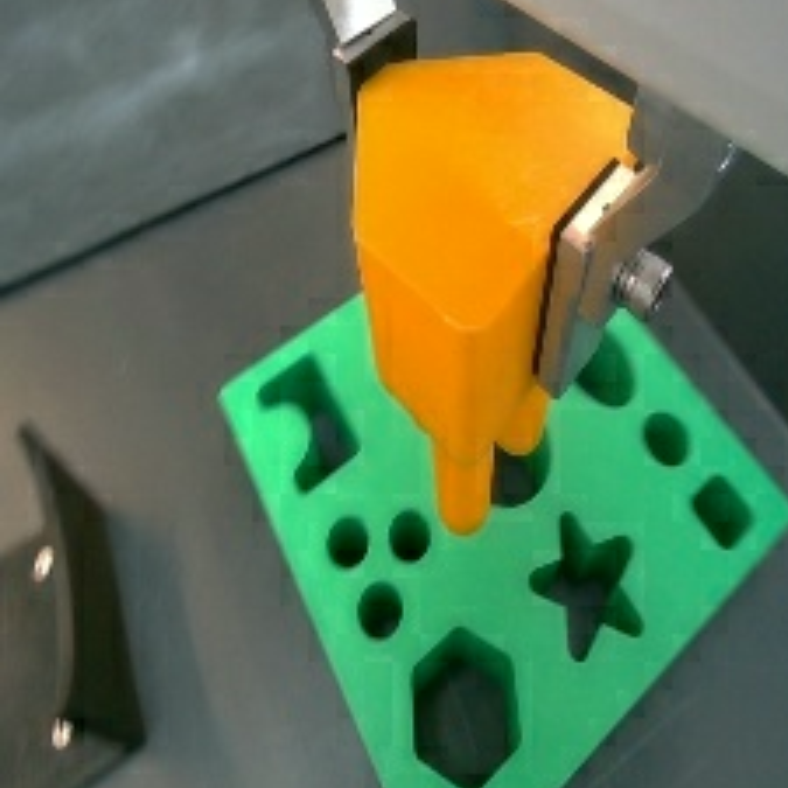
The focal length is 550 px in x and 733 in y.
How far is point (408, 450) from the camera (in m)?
0.303
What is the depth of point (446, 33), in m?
0.502
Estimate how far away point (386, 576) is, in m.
0.274
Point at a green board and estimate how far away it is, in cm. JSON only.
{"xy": [635, 513], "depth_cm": 28.7}
